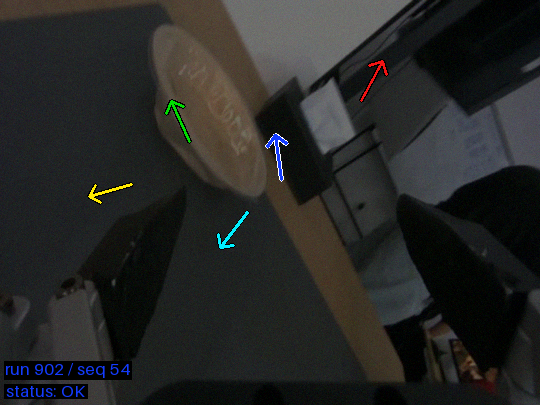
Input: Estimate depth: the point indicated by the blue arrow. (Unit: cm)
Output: 62.4 cm
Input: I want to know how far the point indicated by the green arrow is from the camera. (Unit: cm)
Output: 31.0 cm
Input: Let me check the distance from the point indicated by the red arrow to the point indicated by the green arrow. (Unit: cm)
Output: 66.8 cm
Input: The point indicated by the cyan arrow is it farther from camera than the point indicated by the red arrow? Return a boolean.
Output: false
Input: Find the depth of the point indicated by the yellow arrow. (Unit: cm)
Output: 26.6 cm
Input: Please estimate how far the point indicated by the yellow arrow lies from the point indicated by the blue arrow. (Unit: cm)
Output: 42.0 cm
